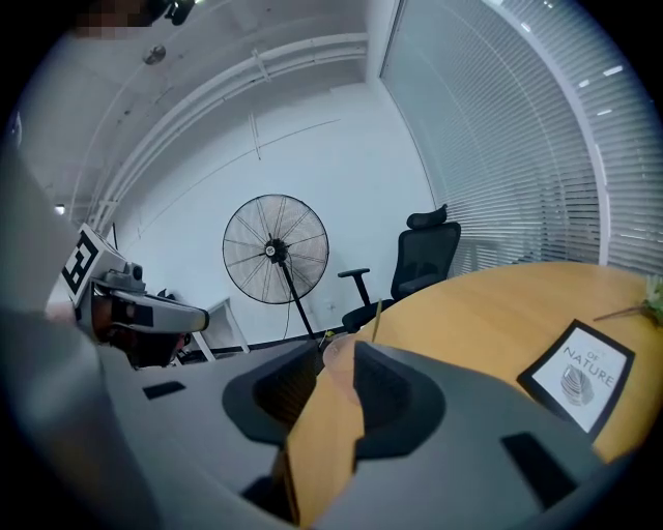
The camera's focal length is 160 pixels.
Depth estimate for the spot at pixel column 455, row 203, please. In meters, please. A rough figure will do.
About 0.86 m.

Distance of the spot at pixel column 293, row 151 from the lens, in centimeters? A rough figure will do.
Roughly 127 cm.

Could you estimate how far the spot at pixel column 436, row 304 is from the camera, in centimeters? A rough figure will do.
I'd estimate 39 cm.

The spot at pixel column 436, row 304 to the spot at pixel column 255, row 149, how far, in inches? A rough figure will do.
74 in

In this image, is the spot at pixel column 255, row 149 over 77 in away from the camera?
No.

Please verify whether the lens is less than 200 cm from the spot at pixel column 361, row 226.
Yes.

